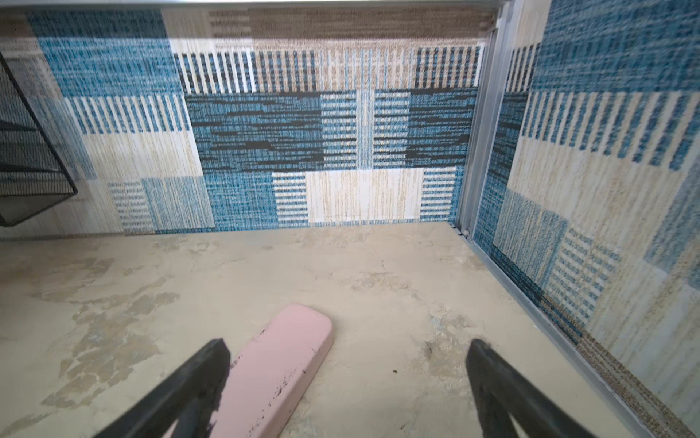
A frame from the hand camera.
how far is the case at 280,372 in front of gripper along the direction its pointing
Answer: 81 millimeters
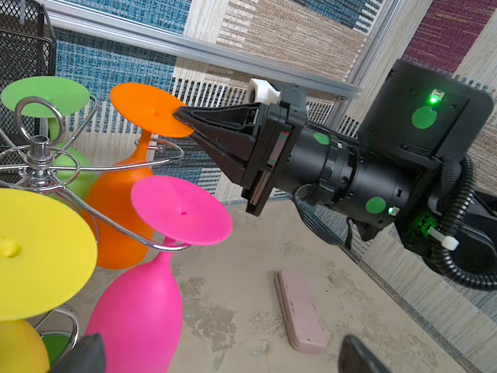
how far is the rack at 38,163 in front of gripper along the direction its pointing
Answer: 129 millimeters
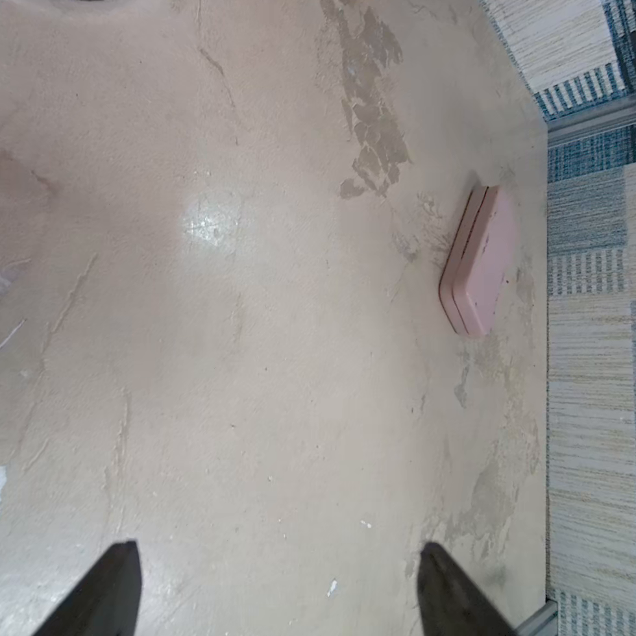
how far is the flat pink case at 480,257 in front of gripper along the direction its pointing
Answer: 345 millimeters
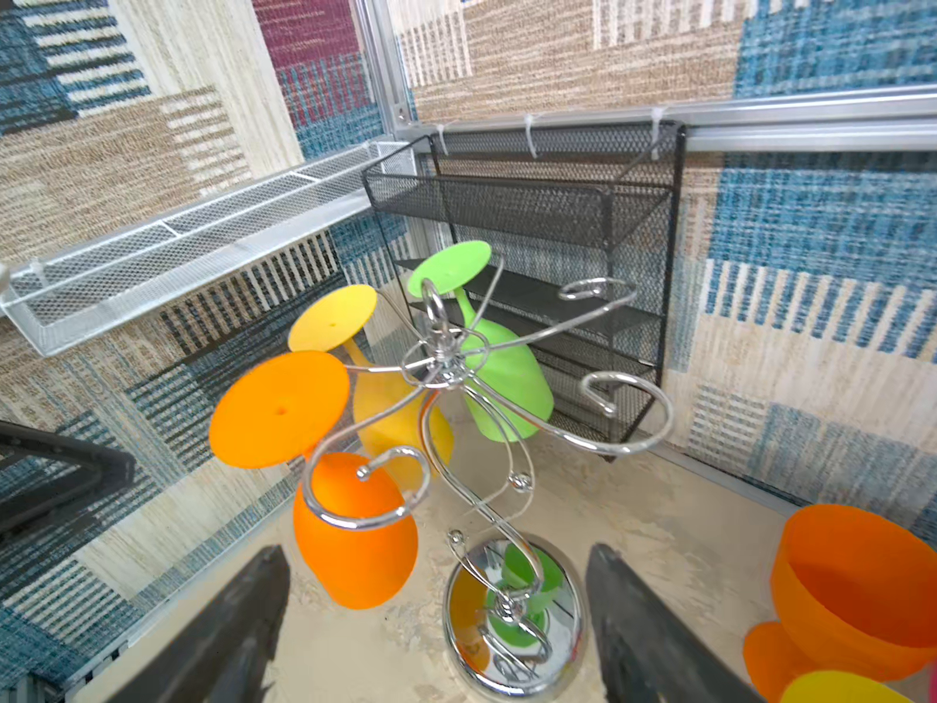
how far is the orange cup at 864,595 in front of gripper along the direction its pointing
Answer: 119 millimeters
